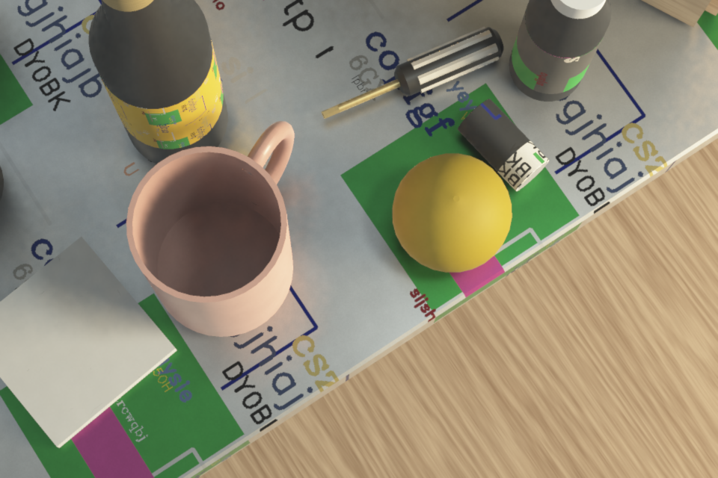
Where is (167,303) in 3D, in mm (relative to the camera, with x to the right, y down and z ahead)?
(-102, 34, 807)

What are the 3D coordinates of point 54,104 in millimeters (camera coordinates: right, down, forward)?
(-179, -79, 892)

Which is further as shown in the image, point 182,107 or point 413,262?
point 413,262

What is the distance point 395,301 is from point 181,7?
0.754 ft

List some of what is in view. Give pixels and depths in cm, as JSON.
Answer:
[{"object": "screwdriver", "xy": [436, 66], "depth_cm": 88.0}, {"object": "ball", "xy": [452, 213], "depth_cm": 81.4}]

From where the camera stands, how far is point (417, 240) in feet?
2.709

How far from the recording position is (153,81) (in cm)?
74.2

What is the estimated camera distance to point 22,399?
84.6 centimetres

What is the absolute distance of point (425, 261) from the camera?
835mm

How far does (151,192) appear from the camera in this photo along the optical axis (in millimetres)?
785

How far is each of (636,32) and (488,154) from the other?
124 millimetres

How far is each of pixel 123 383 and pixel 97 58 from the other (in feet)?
0.650

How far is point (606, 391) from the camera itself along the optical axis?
1.765 m

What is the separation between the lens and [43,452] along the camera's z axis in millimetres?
849

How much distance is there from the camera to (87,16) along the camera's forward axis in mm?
904

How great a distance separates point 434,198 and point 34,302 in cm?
23.6

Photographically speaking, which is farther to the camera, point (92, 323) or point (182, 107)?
point (92, 323)
